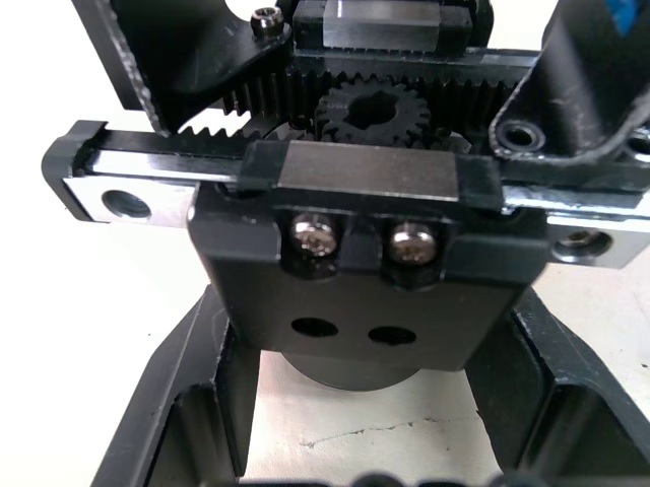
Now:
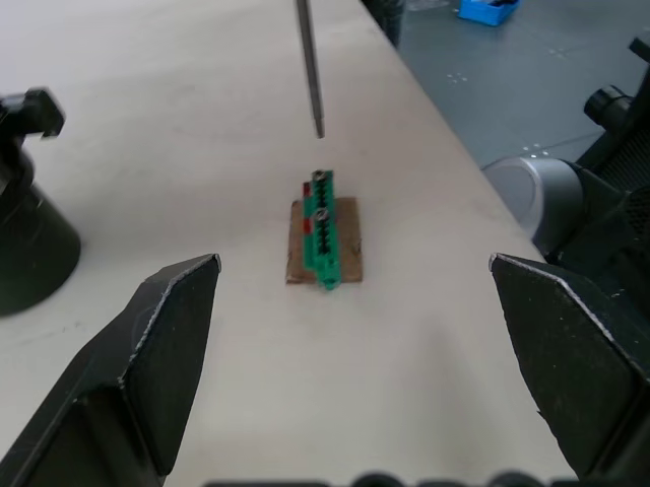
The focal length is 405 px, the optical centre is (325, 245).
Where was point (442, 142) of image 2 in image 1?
out of view
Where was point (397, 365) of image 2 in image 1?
out of view
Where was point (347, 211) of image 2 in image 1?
out of view
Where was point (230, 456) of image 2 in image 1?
out of view
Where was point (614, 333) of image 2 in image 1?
on the gripper
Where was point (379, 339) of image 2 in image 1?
out of view
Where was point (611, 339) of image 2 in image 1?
on the gripper
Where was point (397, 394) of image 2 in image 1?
out of view
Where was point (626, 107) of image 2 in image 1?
out of view
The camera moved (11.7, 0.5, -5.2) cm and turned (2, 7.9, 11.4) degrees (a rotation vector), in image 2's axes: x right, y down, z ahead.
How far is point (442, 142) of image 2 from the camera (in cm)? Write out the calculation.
In image 1: out of view, so can't triangulate
Estimated depth ≈ 18.0 cm
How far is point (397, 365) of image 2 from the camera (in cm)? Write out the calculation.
In image 1: out of view, so can't triangulate
Estimated depth ≈ 12.0 cm
